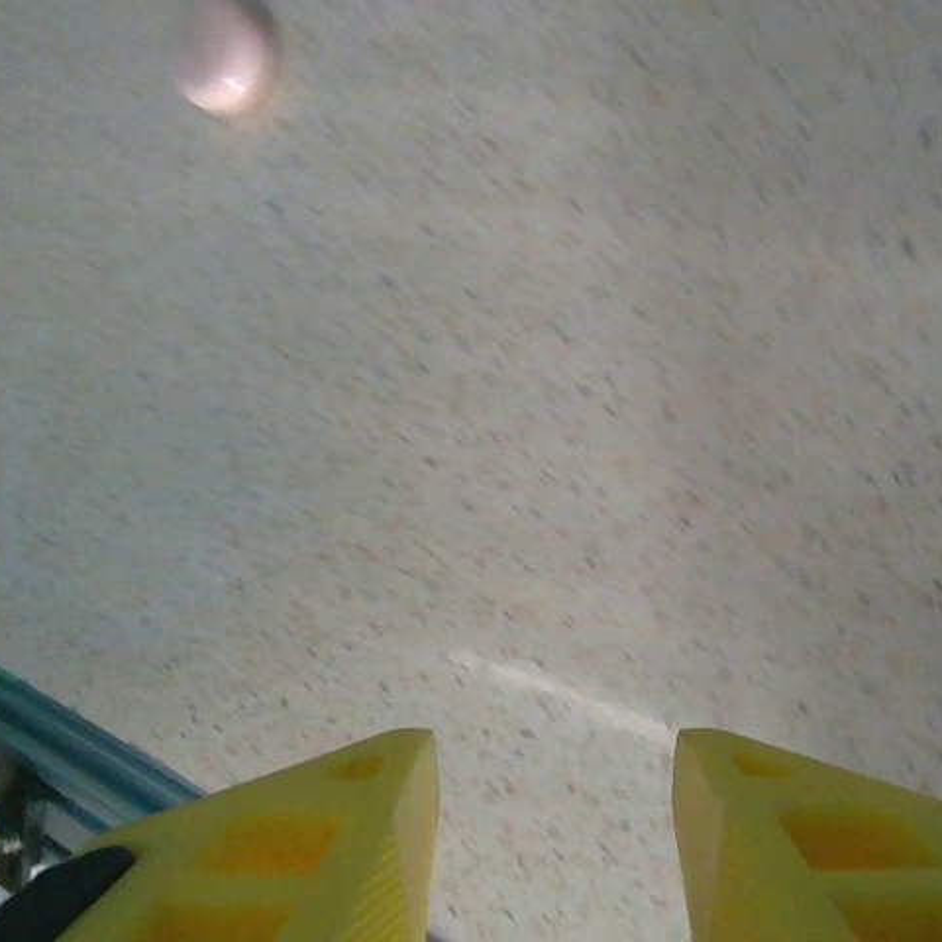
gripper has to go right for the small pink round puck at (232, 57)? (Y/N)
N

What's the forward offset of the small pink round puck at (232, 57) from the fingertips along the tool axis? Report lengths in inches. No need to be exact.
It's 12 in.

